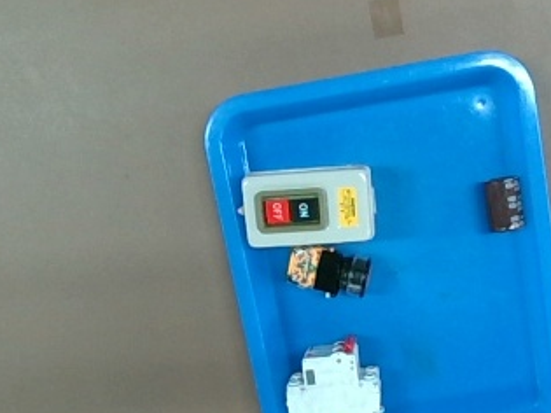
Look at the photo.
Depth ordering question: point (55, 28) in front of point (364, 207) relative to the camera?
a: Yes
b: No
b: No
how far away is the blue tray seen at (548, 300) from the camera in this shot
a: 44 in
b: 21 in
b: 21 in
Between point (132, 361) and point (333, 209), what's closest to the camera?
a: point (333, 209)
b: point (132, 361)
a: point (333, 209)
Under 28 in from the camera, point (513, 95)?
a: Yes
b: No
a: Yes
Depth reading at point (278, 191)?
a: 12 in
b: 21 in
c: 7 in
b: 21 in
